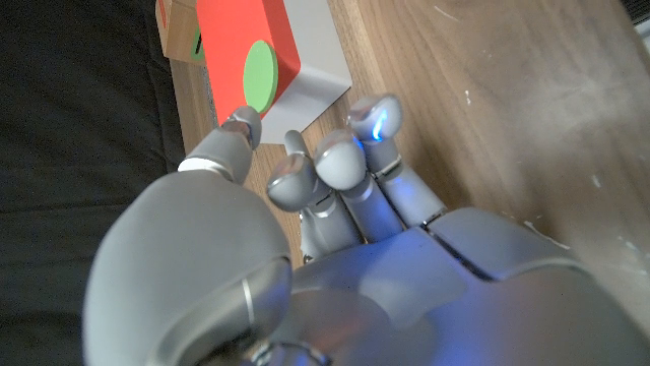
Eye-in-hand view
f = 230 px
Prompt: hey which is further back, point (455, 108) or point (576, 36)
Answer in a sentence.
Response: Point (455, 108) is further away.

Prompt: Distance from camera: which is greater, point (476, 139) or point (77, 125)? Answer in a sentence.
Response: Point (77, 125) is deeper.

Prompt: Give me the direct distance from point (576, 36) to point (77, 125). (Unit: centimetres) Tell me briefly.
Response: Around 84.3 cm.

Prompt: Which has more distance from the camera: point (184, 144) or point (266, 166)? Tell me briefly.
Response: Looks like point (184, 144).

